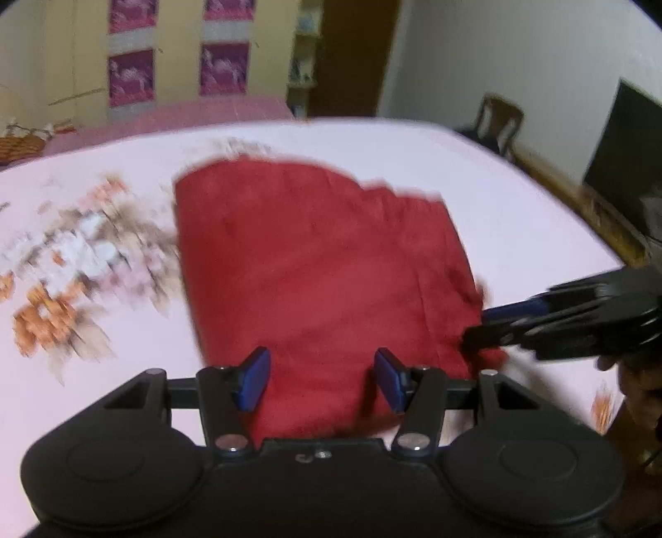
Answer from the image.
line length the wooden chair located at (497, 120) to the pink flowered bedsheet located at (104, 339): 8 ft
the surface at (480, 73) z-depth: 6 ft
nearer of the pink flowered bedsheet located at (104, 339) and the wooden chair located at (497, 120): the pink flowered bedsheet
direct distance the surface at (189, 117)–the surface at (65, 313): 5 ft
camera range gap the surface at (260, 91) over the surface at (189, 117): 2 ft
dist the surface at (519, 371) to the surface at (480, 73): 8 ft
